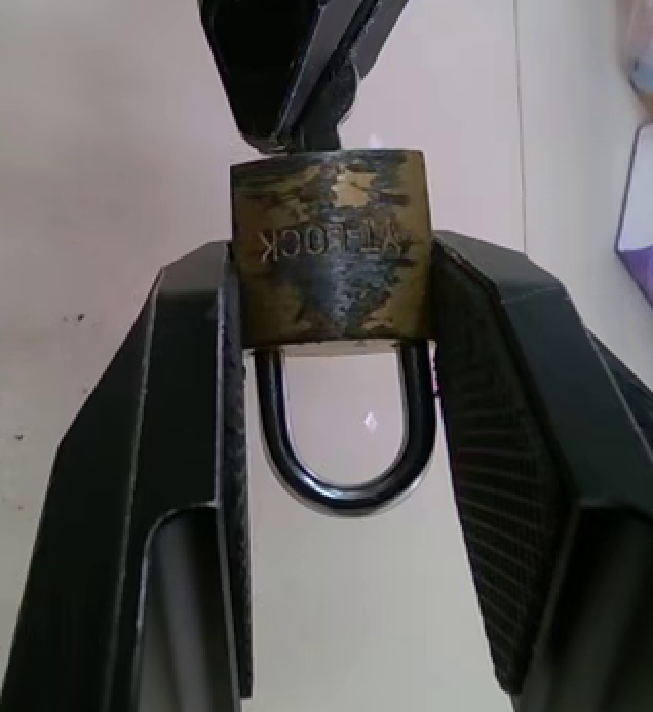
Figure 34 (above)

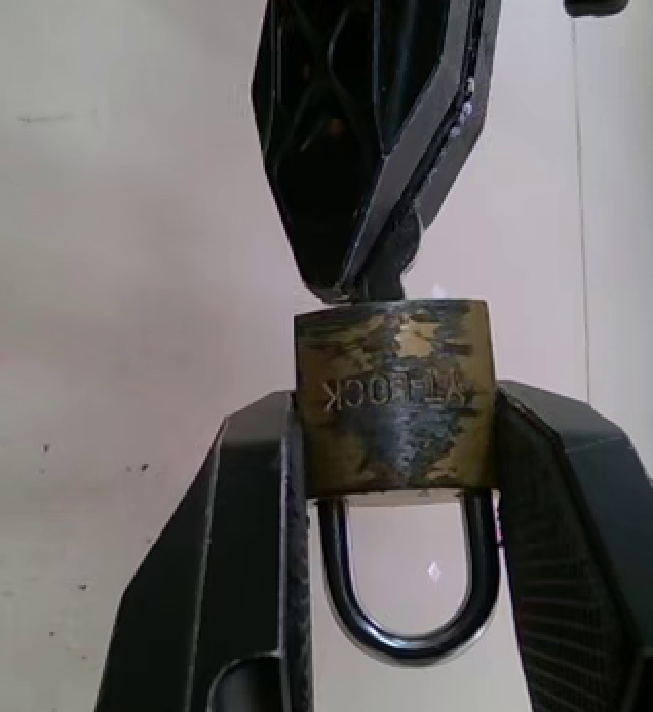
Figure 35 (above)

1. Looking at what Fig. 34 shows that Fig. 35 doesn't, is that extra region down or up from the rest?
down
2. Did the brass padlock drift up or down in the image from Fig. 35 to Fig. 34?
up
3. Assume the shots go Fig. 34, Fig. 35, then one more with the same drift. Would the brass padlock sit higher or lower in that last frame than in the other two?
lower
